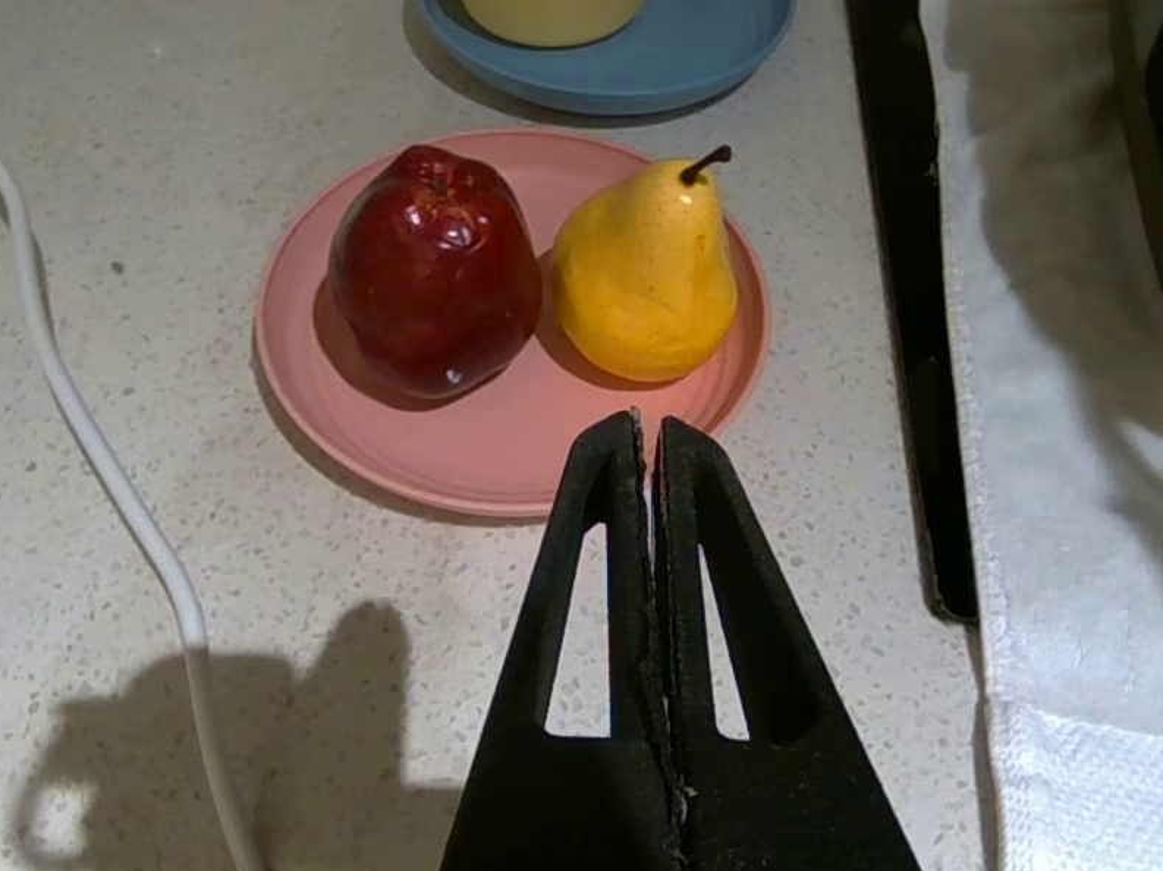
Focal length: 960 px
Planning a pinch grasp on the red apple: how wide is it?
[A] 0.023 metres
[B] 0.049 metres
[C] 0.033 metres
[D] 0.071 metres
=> [D]
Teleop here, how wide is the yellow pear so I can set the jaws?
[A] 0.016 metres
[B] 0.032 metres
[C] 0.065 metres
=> [C]
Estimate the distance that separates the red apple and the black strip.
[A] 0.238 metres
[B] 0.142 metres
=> [A]
